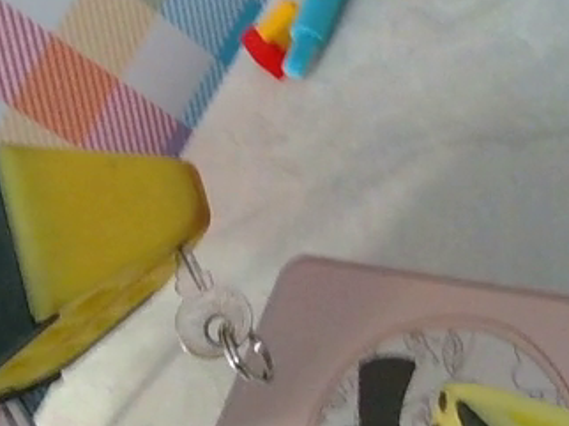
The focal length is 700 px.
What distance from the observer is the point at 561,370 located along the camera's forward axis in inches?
9.58

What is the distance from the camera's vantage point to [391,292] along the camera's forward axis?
308mm

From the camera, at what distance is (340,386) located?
0.997 ft

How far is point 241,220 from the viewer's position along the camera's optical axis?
0.57 metres

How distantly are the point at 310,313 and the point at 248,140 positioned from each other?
31.4cm

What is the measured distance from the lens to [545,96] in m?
0.41

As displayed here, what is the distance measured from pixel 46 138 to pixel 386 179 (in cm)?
38.9

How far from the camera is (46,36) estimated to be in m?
0.68

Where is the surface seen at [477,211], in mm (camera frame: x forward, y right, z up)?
(410, 107, 2)

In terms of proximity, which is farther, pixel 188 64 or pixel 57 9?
pixel 188 64

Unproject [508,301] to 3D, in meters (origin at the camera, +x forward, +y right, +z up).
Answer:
(0.268, 0.080, -0.031)

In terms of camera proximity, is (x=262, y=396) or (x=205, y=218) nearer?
(x=205, y=218)

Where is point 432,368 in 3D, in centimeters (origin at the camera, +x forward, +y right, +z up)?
(27.7, 5.4, -5.8)

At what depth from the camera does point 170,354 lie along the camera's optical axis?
554mm

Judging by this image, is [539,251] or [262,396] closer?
[262,396]

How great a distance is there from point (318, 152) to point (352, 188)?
0.196 feet

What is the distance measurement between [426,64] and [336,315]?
0.24m

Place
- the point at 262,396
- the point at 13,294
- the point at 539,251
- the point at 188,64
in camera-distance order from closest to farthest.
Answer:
the point at 13,294 < the point at 262,396 < the point at 539,251 < the point at 188,64

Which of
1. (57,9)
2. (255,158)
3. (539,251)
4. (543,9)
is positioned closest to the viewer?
(539,251)

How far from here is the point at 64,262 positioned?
12.5 cm

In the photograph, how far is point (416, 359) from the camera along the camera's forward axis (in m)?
0.28

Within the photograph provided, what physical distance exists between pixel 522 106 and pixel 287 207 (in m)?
0.19

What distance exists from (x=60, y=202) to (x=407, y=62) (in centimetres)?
42.7
